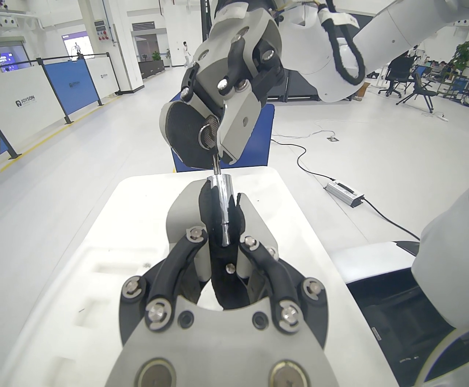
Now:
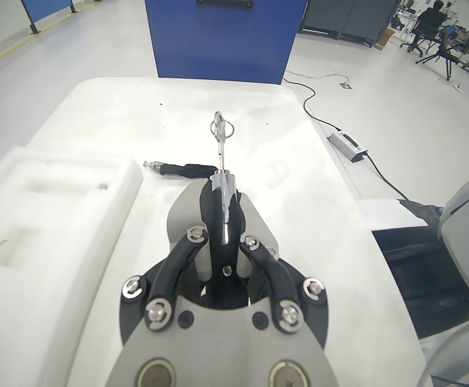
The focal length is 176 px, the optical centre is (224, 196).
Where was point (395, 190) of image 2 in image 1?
[401, 229]
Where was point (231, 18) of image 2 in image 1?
hidden
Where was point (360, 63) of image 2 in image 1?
[343, 117]
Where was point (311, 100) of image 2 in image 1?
[303, 156]
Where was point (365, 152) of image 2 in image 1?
[362, 197]
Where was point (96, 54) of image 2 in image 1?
[121, 139]
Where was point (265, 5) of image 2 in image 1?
hidden
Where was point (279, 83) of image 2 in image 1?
[265, 163]
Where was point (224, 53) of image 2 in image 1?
hidden
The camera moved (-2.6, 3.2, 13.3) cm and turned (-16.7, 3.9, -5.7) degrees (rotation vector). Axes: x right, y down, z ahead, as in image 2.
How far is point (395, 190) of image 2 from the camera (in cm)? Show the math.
Match in image 1: (401, 229)
Lens distortion: too large to triangulate
Depth ~ 116.0 cm
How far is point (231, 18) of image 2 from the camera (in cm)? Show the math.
Match in image 1: hidden, so can't triangulate
Depth ~ 42.4 cm
